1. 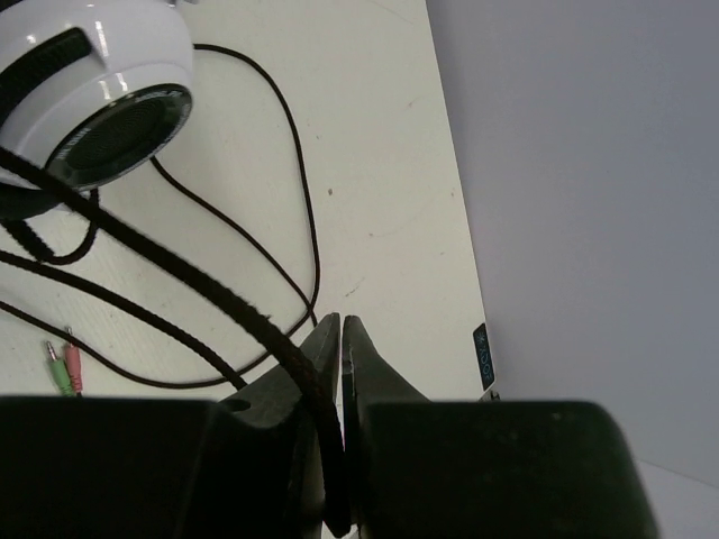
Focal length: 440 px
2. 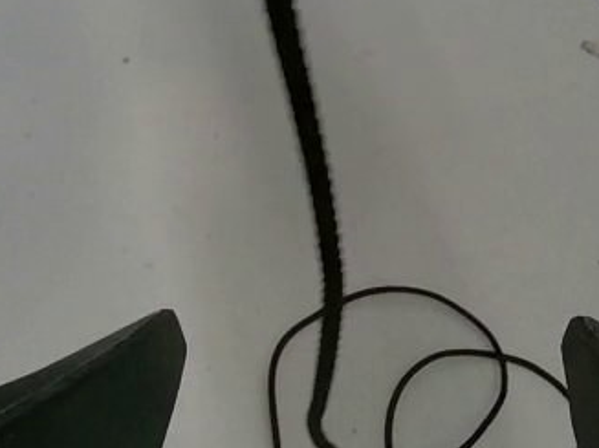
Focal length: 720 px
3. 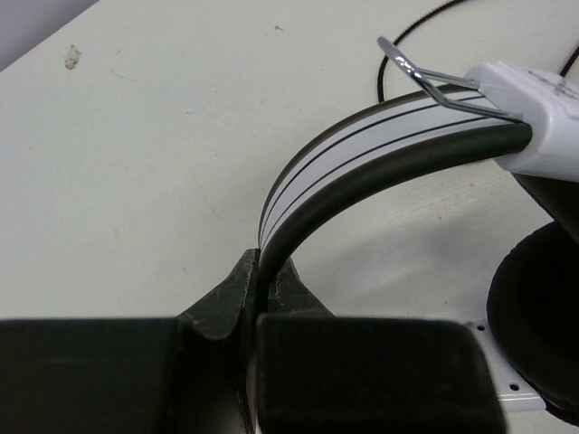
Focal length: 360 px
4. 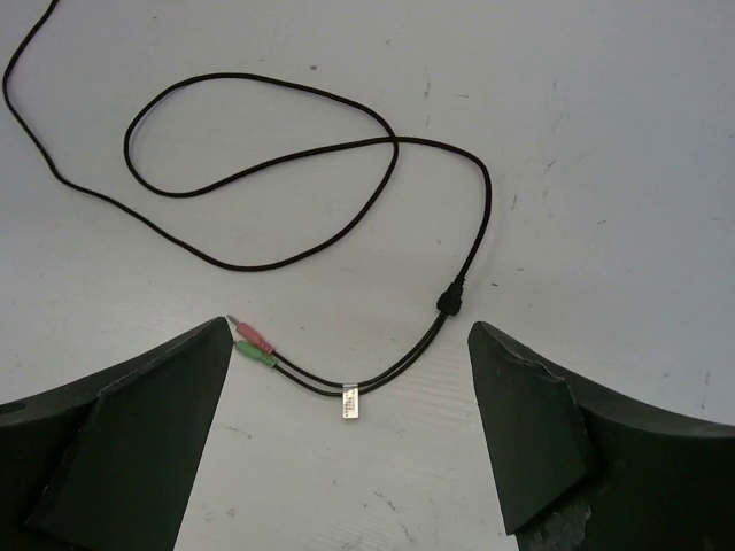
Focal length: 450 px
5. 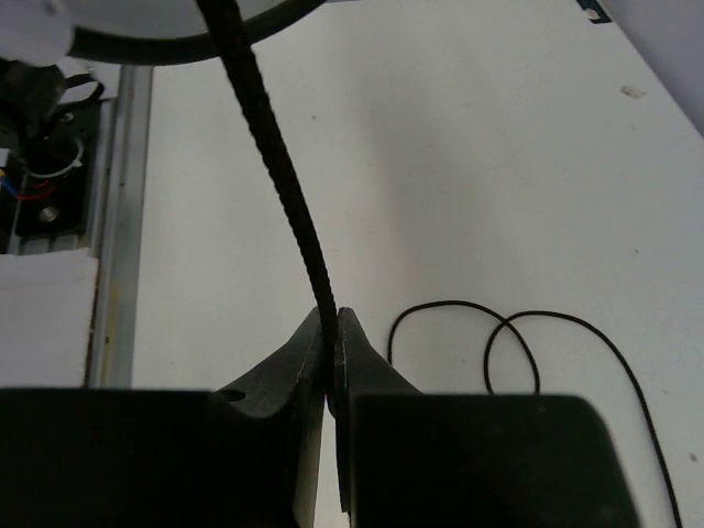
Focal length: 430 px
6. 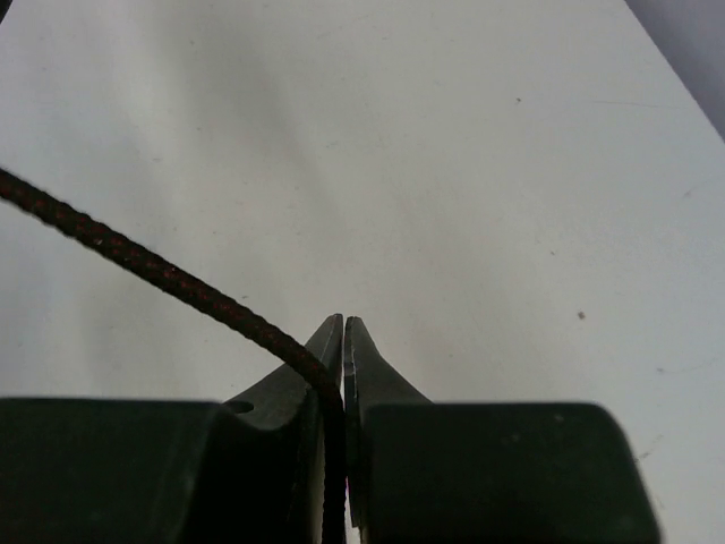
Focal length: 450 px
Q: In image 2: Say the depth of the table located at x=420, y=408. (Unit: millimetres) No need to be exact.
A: The table located at x=420, y=408 sits about 445 mm away.
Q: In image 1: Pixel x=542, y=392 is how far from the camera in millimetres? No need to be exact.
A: Somewhere near 669 mm.
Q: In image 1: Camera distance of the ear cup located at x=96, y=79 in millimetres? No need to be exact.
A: Close to 144 mm.
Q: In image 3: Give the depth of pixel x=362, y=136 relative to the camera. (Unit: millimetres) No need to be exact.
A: Maybe 100 mm.
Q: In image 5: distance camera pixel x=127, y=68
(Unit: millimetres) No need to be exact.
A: 605 mm.
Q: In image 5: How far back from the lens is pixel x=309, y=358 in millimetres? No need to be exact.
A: Approximately 102 mm.
